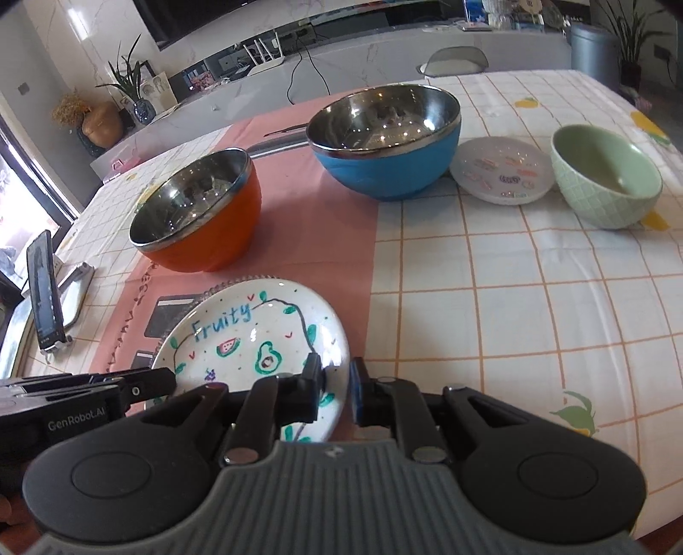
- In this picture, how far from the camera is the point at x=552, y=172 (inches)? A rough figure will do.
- The point at x=552, y=172 appears at a camera distance of 9 inches.
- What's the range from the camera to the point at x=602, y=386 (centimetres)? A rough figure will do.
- From where the picture was taken, the point at x=602, y=386 is about 12 centimetres away.
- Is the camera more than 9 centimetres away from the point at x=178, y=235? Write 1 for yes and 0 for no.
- 1
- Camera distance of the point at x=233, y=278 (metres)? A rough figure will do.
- Along the camera's viewing axis, the point at x=233, y=278 is 0.26 metres out.
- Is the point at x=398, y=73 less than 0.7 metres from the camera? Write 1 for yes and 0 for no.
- 0
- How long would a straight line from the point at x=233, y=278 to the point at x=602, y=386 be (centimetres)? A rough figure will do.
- Taking depth into account, the point at x=233, y=278 and the point at x=602, y=386 are 28 centimetres apart.
